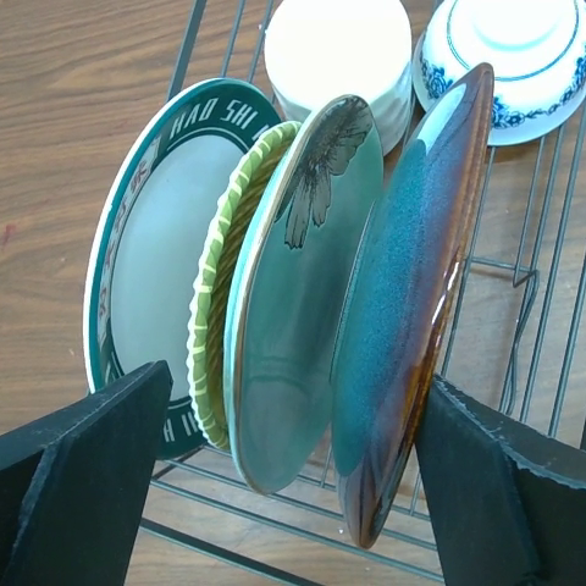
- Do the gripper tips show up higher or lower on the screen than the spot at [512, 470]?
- Higher
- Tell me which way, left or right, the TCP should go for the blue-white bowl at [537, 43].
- Right
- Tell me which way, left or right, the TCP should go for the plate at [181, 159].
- Left
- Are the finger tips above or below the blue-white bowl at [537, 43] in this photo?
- Below
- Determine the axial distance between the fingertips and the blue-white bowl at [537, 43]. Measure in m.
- Approx. 0.214 m
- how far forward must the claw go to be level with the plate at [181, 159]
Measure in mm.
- Approx. 131 mm
